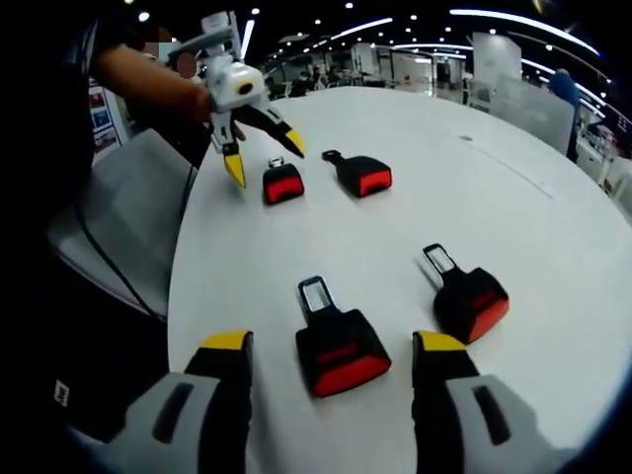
Seen from the camera, the point at (445, 348) lies at a depth of 3.0 in.
Seen from the camera, the point at (406, 166) lies at a depth of 11.2 in.
Seen from the camera, the point at (473, 157) lies at a depth of 11.5 in.
Seen from the camera, the point at (433, 79) lies at a depth of 144.9 in.
Seen from the camera, the point at (401, 257) lies at a depth of 6.9 in.
Seen from the camera, the point at (236, 163) lies at a depth of 10.2 in.
In camera coordinates, the point at (180, 361) has a depth of 5.1 in.
